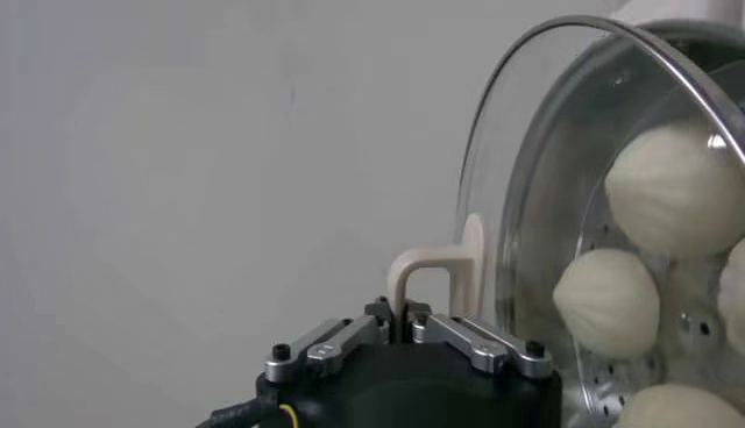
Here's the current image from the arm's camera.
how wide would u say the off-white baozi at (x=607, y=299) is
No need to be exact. 6 centimetres
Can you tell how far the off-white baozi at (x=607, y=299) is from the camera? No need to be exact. 25 centimetres
